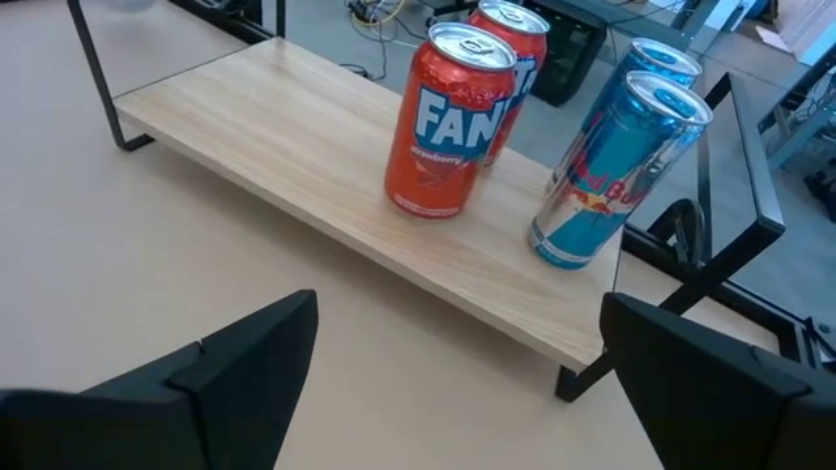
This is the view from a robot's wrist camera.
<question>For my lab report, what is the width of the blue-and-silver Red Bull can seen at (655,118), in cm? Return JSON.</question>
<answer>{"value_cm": 5}</answer>
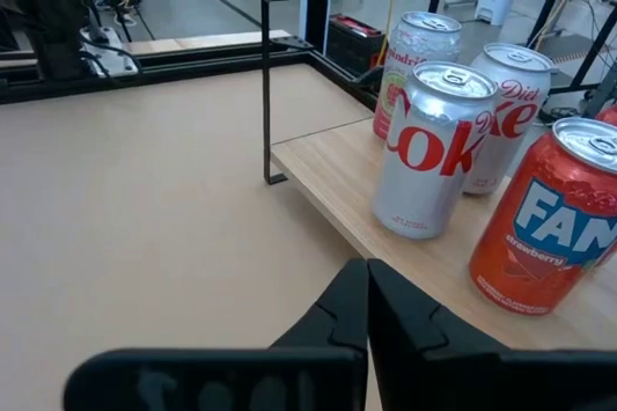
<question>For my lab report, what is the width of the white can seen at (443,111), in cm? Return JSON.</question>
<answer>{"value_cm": 6}</answer>
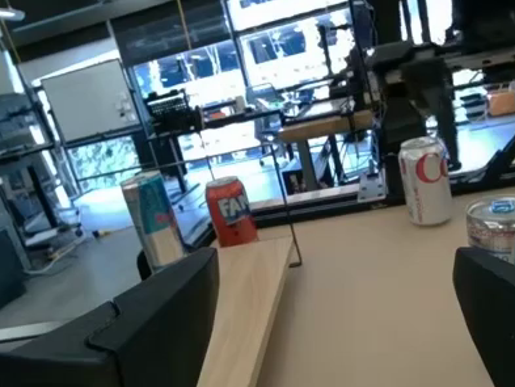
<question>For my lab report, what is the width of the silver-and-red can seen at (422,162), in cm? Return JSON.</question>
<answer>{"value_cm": 6}</answer>
